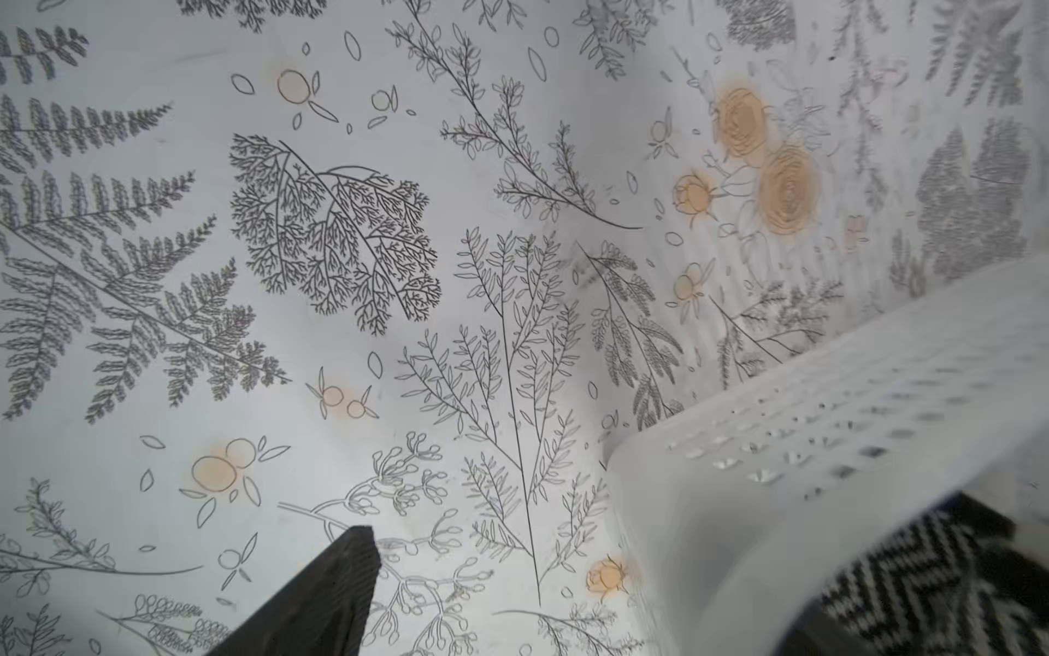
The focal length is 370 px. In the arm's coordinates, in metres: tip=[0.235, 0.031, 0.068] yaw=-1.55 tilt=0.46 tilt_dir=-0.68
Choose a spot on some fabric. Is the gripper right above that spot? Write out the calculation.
Fabric: pixel (391, 247)
Going straight down, the gripper lands at: (486, 442)
Offset right in the picture ≈ -0.033 m
Offset up in the picture ≈ 0.073 m
Picture right, in the arm's axes = (cos(yaw), sin(yaw)) = (cos(-1.55), sin(-1.55)) = (0.021, -1.000)
Picture up, in the arm's axes = (-sin(yaw), cos(yaw)) = (1.000, 0.021)
Move = offset right × picture right + offset up × picture up = -0.033 × (0.021, -1.000) + 0.073 × (1.000, 0.021) = (0.072, 0.035) m
Target = tip + move = (0.235, 0.031) + (0.072, 0.035) = (0.307, 0.066) m
Length of the move = √(0.072² + 0.035²) = 0.080 m
Lined up (within 0.02 m)? 0.080 ≥ 0.02, so no
